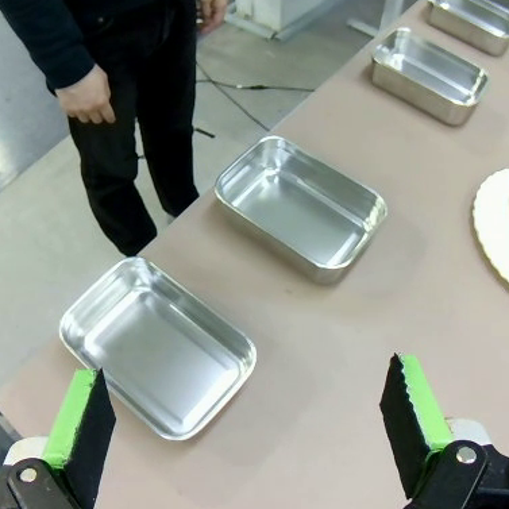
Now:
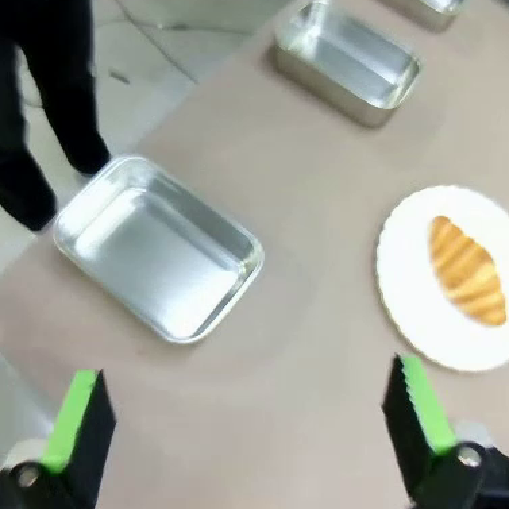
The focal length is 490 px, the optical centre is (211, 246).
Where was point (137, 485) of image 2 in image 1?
[288, 404]
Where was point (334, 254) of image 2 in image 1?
[438, 217]
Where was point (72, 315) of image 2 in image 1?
[226, 262]
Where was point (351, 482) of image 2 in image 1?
[474, 401]
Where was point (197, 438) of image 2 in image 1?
[341, 361]
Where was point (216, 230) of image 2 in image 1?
[345, 192]
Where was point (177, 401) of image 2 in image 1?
[322, 330]
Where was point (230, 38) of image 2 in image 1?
[304, 96]
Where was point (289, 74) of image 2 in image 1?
[385, 87]
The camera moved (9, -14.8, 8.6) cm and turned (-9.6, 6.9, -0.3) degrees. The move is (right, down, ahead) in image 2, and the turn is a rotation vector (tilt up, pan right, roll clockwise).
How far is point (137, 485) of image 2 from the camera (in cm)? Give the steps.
In image 1: (288, 404)
Lens distortion: too large to triangulate
Depth ~ 42.6 cm
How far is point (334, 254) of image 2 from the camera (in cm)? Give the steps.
In image 1: (438, 217)
Lens distortion: too large to triangulate
Depth ~ 52.7 cm
